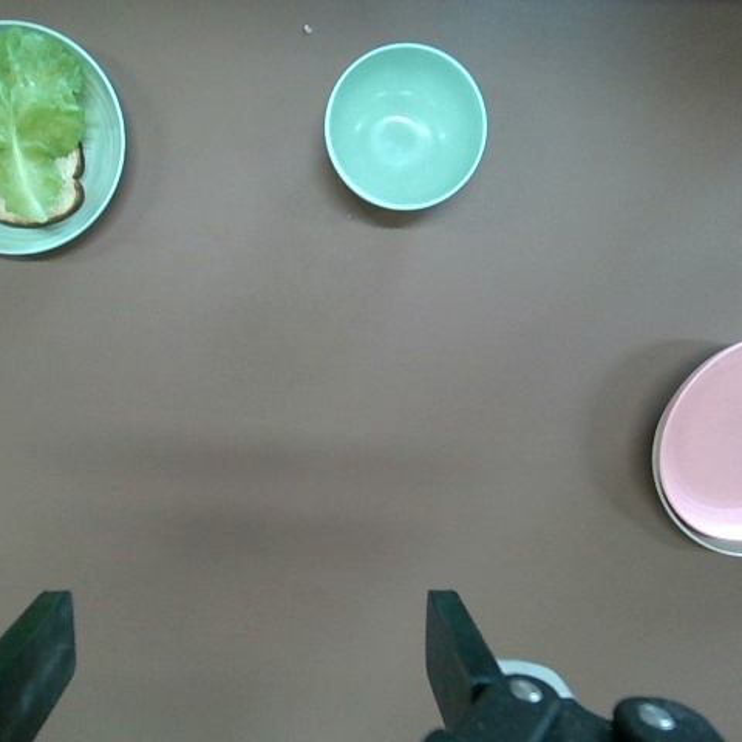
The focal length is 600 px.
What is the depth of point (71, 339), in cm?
56.4
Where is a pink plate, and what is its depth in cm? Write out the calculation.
Pixel: (719, 428)
Endpoints: (716, 356), (716, 537)
Apparent size = 537 − 356 = 181 px
Physical size ≈ 17.1 cm
Distance from the camera = focal length × physical size ÷ apparent size = 600 × 17.1 ÷ 181 = 56.7 cm
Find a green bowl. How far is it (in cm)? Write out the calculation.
Pixel: (405, 115)
Endpoints: (405, 44), (405, 209)
Apparent size = 209 − 44 = 165 px
Physical size ≈ 13.6 cm
Distance from the camera = focal length × physical size ÷ apparent size = 600 × 13.6 ÷ 165 = 49.5 cm
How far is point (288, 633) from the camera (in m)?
0.590
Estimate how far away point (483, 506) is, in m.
0.577
